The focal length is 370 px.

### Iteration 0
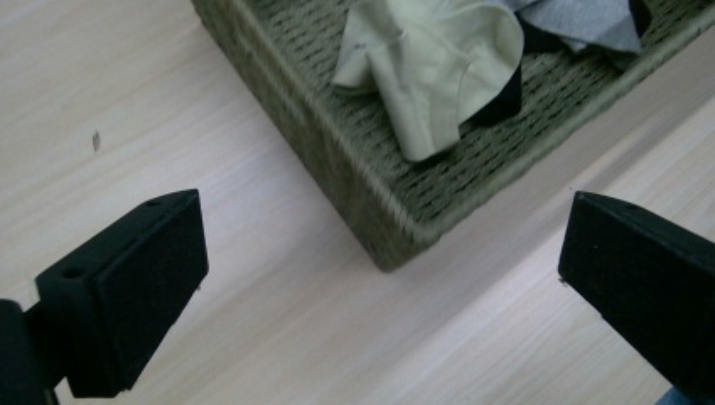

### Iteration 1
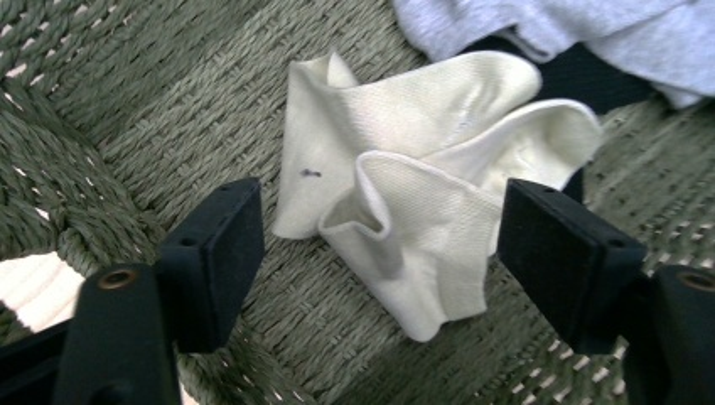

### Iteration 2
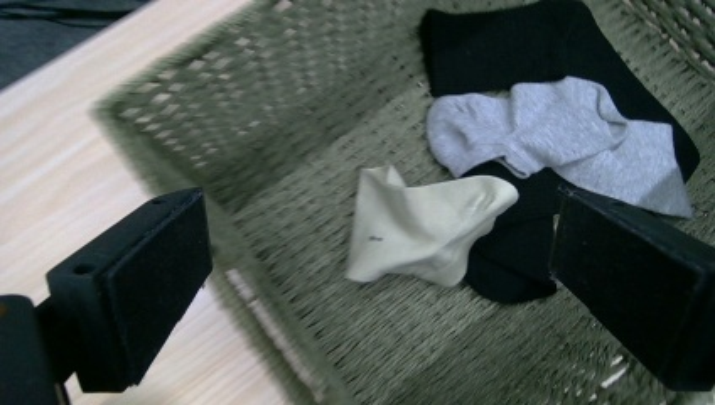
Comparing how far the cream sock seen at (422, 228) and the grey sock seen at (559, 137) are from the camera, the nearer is the cream sock.
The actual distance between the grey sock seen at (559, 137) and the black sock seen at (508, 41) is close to 9.4 cm.
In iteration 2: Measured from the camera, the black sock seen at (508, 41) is 29.5 cm away.
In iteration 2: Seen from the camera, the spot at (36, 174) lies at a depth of 28.5 cm.
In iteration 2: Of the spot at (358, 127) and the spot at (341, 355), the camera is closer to the spot at (341, 355).
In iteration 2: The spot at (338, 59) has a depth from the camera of 26.6 cm.
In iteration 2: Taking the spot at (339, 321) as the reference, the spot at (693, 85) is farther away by 4.3 cm.
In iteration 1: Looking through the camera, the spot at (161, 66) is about 17.8 cm away.
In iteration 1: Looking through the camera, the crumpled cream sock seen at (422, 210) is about 13.6 cm away.
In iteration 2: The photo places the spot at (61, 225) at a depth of 27.6 cm.
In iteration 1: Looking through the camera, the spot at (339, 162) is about 14.7 cm away.
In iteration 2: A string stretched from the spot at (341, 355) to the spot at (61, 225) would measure 23.2 cm.
